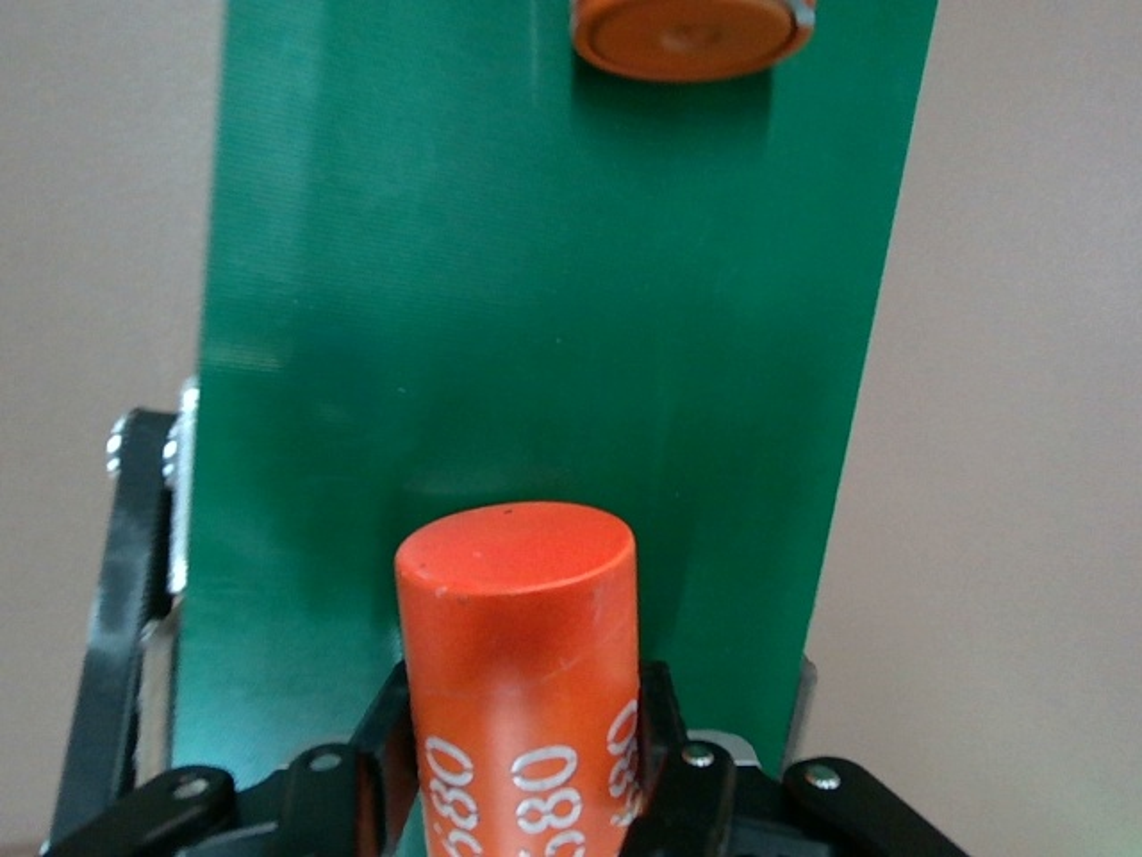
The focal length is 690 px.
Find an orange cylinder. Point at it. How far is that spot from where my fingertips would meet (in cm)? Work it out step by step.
Where the fingertips would meet: at (533, 697), depth ≈ 16.4 cm
Orange cylinder: at (518, 599), depth ≈ 11.9 cm
Forward = object depth - fingertip depth = 11.9 - 16.4 = -4.5 cm
Right of the fingertips ≈ 0.0 cm
Down from the fingertips ≈ -3.4 cm
Straight-line distance = √(forward² + right² + down²) = √((-4.5)² + 0.0² + (-3.4)²) = 5.6 cm
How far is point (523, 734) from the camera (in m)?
0.12
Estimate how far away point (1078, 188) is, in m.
0.25
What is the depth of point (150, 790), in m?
0.11
